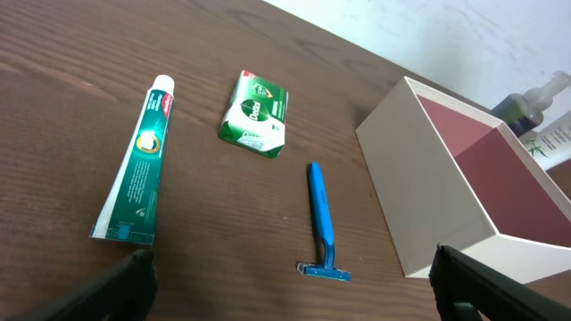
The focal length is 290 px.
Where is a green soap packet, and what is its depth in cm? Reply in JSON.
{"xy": [252, 128], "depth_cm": 25.4}
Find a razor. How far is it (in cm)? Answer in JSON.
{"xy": [324, 270], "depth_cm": 21.6}
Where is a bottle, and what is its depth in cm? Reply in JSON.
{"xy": [518, 111], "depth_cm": 50.4}
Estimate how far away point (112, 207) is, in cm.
17.6
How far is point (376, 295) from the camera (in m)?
0.237
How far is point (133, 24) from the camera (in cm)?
30.8
